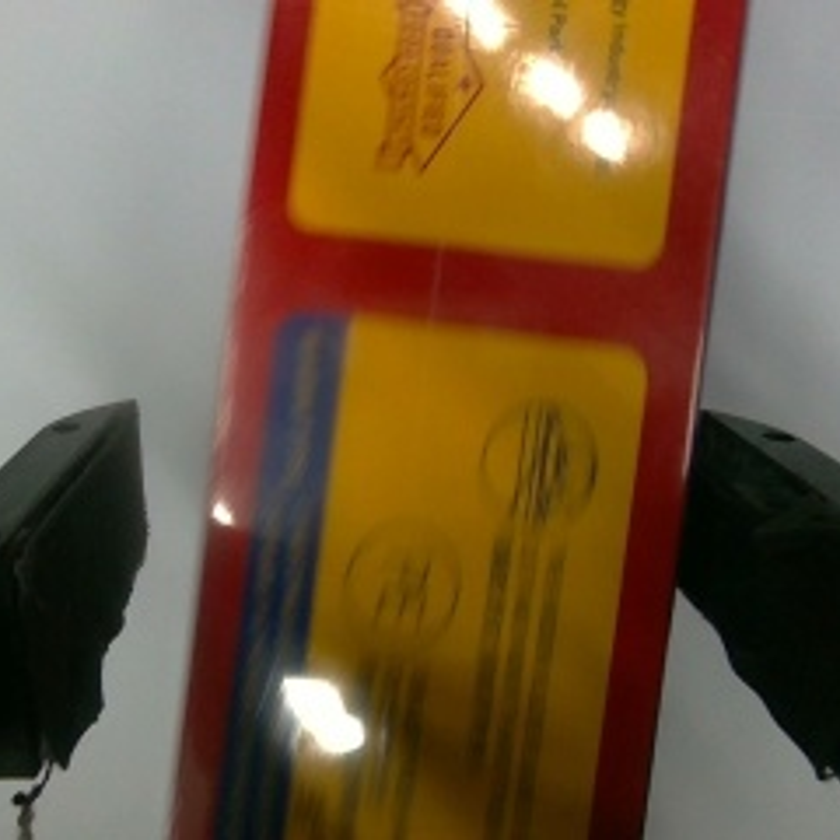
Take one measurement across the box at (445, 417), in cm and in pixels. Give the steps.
Actual size ≈ 4.4 cm
Edges: (225, 391), (687, 447)
Apparent size = √((687 - 225)² + (447 - 391)²) = 465 px
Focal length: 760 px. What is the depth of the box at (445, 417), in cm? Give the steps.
Depth = focal length · actual size / apparent size = 760 · 4.4 / 465 = 7.2 cm
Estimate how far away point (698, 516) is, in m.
0.085
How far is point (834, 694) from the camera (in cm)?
7.0
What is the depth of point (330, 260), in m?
0.073
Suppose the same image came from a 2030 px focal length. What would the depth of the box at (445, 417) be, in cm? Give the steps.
Depth = focal length · actual size / apparent size = 2030 · 4.4 / 465 = 19.2 cm
